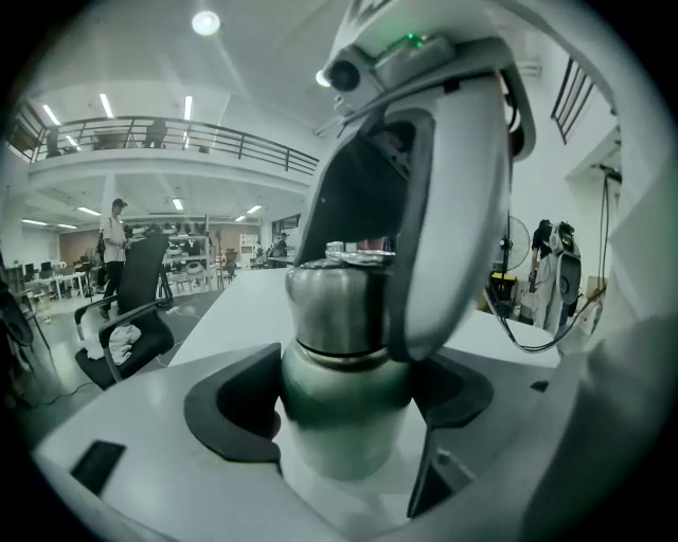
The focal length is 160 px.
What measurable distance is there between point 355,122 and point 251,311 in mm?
408

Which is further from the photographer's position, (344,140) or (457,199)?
(344,140)

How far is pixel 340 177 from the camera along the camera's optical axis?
4.26 inches

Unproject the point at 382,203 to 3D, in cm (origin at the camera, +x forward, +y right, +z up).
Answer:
(12.1, 3.3, 5.3)

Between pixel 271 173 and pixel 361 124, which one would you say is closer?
pixel 361 124

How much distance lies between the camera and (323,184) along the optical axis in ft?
0.35

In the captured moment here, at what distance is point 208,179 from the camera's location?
103.39 inches

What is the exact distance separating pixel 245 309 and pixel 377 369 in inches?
15.93

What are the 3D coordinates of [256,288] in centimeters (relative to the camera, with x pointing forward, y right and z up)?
(56.7, -32.5, -7.3)

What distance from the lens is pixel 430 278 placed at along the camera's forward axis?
1.66 inches

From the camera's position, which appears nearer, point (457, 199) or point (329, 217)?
point (457, 199)

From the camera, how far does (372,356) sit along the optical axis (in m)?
0.06

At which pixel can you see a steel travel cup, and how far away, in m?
(336, 307), 0.058 m

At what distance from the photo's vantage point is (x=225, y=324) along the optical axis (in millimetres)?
279

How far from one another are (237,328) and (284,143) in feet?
15.20

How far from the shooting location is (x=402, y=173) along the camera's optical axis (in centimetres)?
11.1

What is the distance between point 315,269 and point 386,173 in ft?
0.33

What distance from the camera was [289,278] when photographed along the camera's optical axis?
69 millimetres
